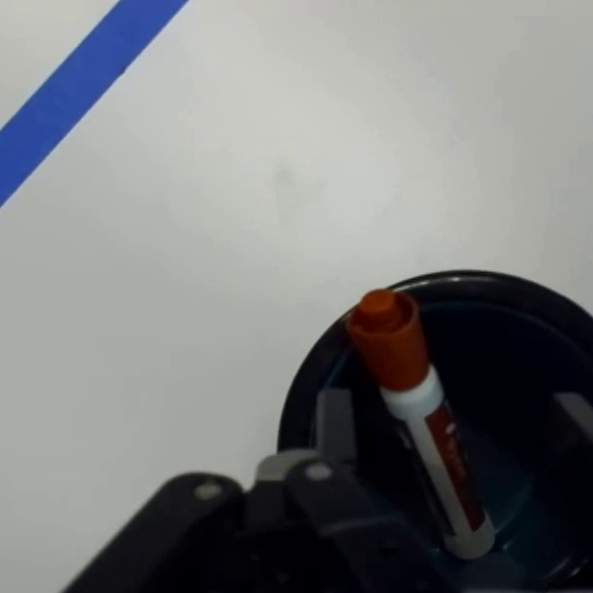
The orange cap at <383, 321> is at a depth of 18 centimeters.
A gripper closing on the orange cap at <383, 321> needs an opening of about 2 centimeters.
